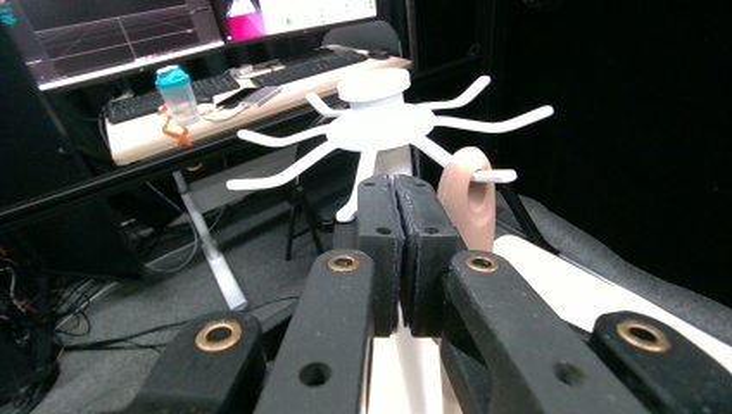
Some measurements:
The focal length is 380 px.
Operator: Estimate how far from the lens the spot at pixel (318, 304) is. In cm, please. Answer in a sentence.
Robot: Relative to the camera, the spot at pixel (318, 304) sits at a depth of 6.3 centimetres.
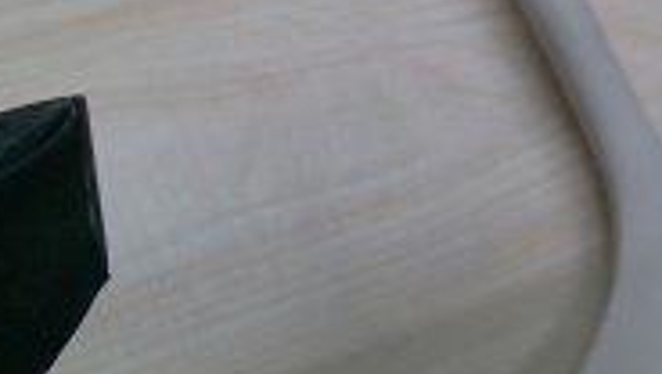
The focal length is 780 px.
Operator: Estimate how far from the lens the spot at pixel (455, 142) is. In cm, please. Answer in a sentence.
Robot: Relative to the camera, the spot at pixel (455, 142) sits at a depth of 17.1 centimetres.
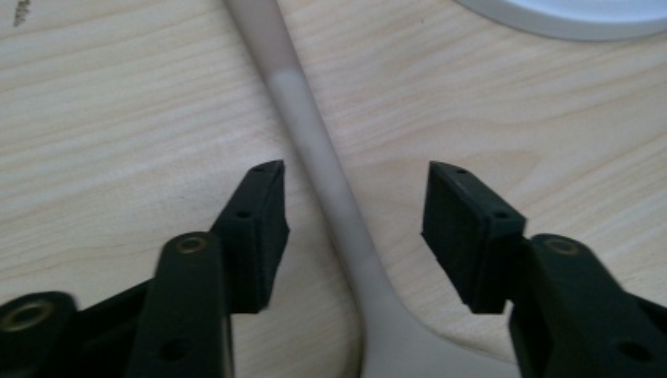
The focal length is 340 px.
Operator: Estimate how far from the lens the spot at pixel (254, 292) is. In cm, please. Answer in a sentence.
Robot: Relative to the camera, the spot at pixel (254, 292) sits at a depth of 7.9 centimetres.
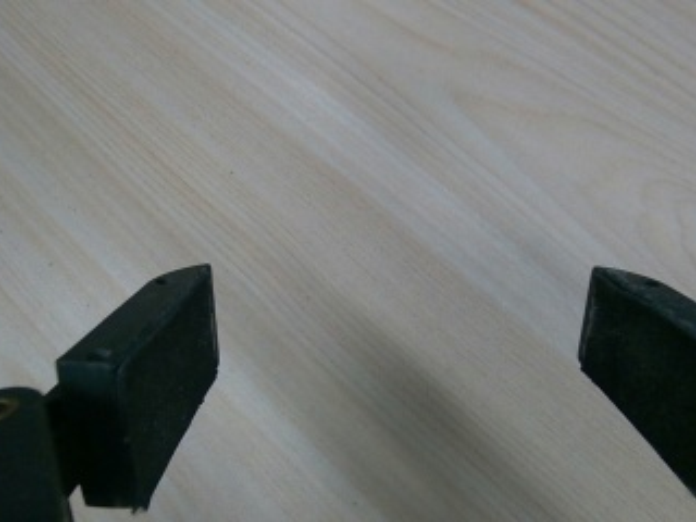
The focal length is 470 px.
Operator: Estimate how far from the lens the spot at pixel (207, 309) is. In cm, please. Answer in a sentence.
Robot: Relative to the camera, the spot at pixel (207, 309) sits at a depth of 9.4 centimetres.
